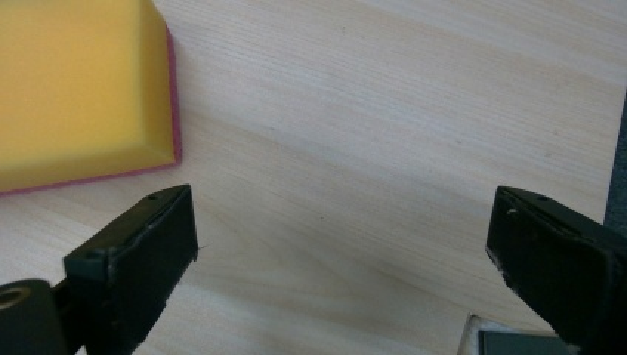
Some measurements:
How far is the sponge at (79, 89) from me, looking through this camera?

roughly 4.3 in

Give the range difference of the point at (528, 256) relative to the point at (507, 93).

roughly -2.8 in

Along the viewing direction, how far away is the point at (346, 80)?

roughly 5.8 in

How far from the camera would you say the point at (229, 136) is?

roughly 5.5 in

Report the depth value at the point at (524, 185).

roughly 5.4 in

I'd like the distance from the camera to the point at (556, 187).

roughly 5.4 in

